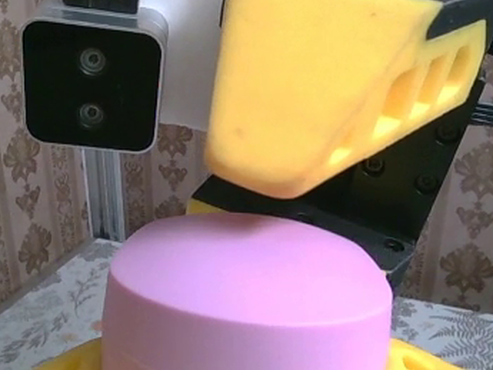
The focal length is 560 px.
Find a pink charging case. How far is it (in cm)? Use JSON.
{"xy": [246, 323], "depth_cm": 5.8}
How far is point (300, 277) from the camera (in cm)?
6.8
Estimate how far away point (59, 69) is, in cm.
16.1
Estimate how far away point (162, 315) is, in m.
0.061
